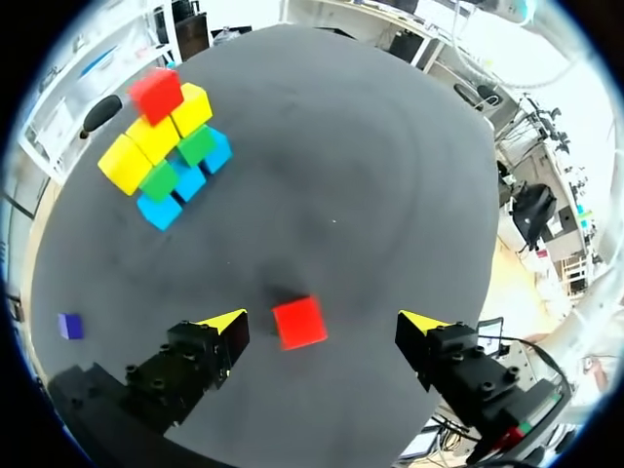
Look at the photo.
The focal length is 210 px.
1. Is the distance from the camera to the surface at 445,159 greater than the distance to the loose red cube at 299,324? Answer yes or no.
Yes
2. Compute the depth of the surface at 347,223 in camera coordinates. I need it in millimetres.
187 millimetres
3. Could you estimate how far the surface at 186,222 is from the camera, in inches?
6.4 inches
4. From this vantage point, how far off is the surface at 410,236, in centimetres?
19.5 centimetres
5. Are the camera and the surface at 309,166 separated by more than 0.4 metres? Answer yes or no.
No
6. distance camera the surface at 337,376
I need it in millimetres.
145 millimetres
